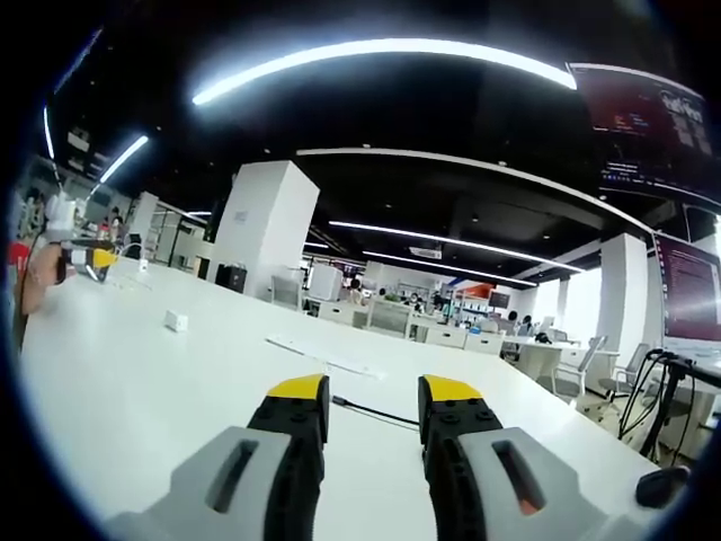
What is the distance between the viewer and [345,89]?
1.953 metres

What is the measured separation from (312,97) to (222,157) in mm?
2299

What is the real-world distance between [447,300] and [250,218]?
4037 millimetres

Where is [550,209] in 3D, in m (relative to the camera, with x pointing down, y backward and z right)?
(-1.054, -2.921, 2.828)

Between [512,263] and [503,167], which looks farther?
[512,263]

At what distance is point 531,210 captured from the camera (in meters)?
3.171

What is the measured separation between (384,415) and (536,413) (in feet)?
1.029

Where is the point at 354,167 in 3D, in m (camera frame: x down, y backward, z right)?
(-1.628, -3.336, -0.283)

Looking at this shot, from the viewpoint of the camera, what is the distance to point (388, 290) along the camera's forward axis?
5036 millimetres

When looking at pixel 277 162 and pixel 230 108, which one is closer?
pixel 230 108

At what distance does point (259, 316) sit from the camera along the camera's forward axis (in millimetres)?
812

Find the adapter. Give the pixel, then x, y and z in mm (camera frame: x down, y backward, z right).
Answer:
(175, 321), at (95, -354, -403)

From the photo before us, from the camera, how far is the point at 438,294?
4.903 metres

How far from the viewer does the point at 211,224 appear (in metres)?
3.277

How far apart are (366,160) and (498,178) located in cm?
187.9

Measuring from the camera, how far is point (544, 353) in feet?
7.247

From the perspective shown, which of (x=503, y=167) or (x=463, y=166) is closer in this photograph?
(x=503, y=167)

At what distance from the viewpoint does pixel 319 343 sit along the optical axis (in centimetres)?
65.0
